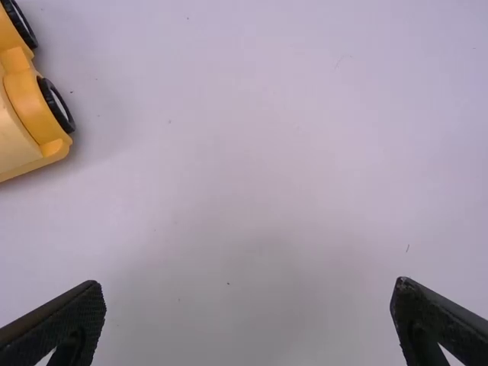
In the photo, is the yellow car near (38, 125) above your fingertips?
yes
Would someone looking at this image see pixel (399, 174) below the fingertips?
no
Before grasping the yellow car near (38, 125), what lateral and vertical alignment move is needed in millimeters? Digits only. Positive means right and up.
-91, +40
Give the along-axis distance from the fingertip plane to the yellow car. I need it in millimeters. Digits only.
58
